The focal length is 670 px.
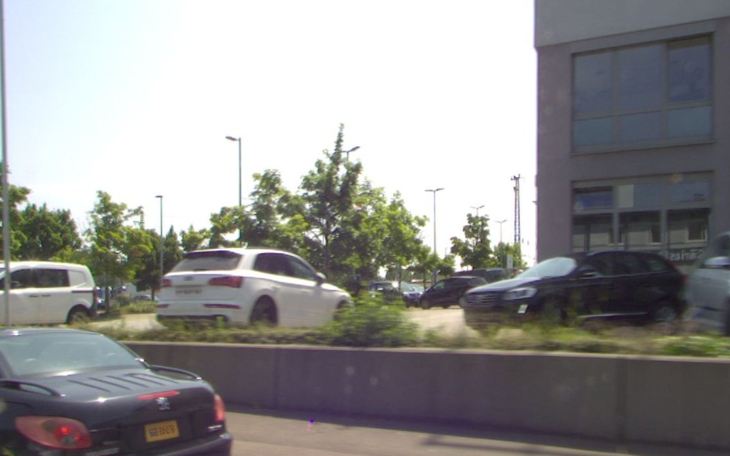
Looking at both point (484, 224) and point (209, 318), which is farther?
point (484, 224)

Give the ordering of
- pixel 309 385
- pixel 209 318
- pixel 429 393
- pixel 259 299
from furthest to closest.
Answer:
pixel 259 299 > pixel 209 318 > pixel 309 385 > pixel 429 393

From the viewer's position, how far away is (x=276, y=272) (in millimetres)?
11547

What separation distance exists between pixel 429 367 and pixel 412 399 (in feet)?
1.39

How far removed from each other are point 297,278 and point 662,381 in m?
6.87

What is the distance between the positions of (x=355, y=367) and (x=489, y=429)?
1796 mm

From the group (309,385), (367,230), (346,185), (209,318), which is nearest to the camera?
(309,385)

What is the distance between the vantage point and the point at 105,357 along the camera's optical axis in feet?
14.5

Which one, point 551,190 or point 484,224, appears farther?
point 484,224

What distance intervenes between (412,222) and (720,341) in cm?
2942

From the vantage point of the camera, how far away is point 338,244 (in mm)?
26882

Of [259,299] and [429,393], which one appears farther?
[259,299]

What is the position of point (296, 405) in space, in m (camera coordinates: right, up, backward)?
(-0.88, -2.18, -8.35)

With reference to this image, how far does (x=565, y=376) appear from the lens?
273 inches

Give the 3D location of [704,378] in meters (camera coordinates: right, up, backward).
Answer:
(3.18, -1.37, -6.35)

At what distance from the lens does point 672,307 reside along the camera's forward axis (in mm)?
12829

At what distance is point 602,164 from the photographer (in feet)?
56.6

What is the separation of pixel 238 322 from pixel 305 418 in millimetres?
2854

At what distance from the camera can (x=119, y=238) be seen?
34.3m

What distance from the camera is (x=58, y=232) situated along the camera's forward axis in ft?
170

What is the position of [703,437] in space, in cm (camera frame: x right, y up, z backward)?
(316, -189, -624)

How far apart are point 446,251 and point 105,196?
22277mm

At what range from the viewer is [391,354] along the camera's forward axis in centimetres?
787
